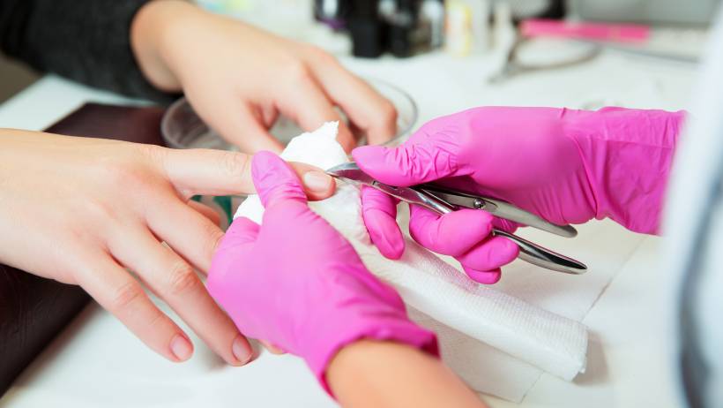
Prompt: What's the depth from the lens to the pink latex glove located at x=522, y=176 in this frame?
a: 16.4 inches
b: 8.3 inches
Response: a

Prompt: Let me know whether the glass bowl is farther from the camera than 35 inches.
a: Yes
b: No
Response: b

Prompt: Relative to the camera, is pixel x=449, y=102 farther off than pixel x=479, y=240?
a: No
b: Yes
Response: b

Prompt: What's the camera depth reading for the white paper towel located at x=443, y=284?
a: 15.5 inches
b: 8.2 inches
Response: a

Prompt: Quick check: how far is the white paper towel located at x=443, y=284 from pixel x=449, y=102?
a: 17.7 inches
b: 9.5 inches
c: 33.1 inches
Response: b

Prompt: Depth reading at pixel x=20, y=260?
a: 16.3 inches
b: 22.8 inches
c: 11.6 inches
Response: a

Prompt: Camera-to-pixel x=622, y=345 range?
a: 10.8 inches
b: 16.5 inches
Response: b

